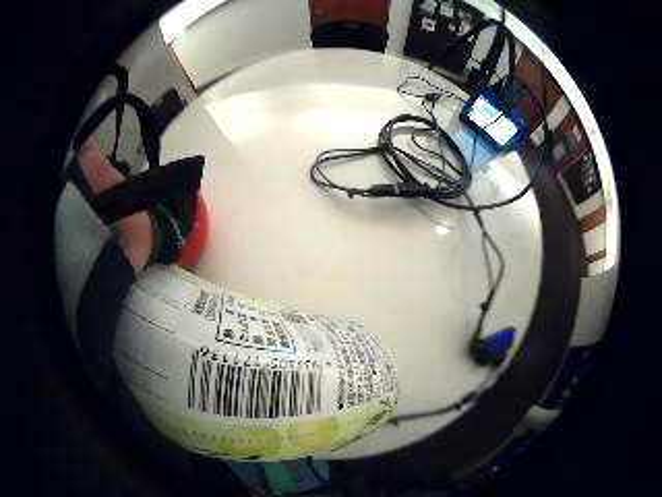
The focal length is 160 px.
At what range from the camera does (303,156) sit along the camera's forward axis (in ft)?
0.694

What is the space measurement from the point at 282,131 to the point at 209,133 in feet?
0.641

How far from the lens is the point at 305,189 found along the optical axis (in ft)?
0.651

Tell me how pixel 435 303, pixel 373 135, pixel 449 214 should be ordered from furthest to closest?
pixel 373 135 → pixel 449 214 → pixel 435 303

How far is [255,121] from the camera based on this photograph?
0.237 meters

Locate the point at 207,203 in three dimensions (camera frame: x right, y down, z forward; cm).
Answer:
(-20.0, -5.5, 19.6)

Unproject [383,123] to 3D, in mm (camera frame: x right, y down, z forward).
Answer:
(84, -206, 228)

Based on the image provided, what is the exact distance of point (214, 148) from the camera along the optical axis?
0.225 meters

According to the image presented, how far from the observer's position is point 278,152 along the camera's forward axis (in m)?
0.215

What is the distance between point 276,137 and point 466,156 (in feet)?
1.123

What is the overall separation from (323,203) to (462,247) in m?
0.198

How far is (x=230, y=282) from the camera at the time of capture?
171 mm

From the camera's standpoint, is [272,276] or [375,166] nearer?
[272,276]

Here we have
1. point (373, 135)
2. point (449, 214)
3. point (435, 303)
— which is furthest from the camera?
point (373, 135)

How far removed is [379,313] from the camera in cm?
16.3

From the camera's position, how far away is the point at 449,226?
0.184 metres

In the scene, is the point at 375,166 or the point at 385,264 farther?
the point at 375,166

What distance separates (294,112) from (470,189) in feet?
1.114

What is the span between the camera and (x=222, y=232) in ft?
0.610

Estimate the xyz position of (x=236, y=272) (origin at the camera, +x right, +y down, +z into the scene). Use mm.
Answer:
(-125, 42, 174)

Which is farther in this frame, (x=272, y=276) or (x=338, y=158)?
(x=338, y=158)

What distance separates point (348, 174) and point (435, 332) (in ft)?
0.768

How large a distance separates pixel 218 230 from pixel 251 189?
7.6 centimetres
